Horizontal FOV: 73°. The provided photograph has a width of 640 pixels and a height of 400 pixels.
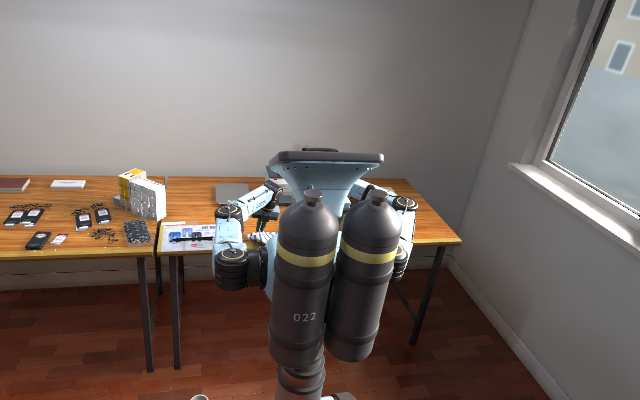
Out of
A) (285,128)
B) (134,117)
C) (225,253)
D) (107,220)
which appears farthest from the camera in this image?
(285,128)

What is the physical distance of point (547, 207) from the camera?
229.3cm

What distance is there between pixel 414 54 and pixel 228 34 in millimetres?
1002

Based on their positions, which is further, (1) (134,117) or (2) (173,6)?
(1) (134,117)

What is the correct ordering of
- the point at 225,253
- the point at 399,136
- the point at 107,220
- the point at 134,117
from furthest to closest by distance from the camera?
the point at 399,136
the point at 134,117
the point at 107,220
the point at 225,253

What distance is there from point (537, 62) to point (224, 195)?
1831mm

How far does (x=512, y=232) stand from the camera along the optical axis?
255.3cm

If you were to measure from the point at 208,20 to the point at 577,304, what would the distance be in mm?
2253

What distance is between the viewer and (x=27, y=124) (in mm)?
2085

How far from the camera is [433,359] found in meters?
2.400

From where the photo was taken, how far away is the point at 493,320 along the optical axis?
270.3 cm

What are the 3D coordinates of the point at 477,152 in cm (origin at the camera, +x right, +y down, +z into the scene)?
(101.8, -30.7, 278.6)

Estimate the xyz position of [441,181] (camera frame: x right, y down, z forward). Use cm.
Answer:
(79.8, -12.1, 283.1)

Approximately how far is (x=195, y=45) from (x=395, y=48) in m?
1.041

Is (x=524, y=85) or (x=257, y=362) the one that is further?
(x=524, y=85)

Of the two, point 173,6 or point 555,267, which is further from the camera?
point 555,267

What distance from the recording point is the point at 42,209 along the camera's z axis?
74.20 inches

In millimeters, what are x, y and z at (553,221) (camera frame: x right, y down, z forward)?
(1220, 112, 2254)

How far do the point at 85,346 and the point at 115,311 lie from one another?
0.264m

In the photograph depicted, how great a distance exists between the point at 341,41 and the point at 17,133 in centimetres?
166.5

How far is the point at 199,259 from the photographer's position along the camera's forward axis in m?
2.685

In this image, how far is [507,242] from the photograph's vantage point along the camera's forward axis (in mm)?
2595

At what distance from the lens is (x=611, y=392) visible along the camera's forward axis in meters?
1.938
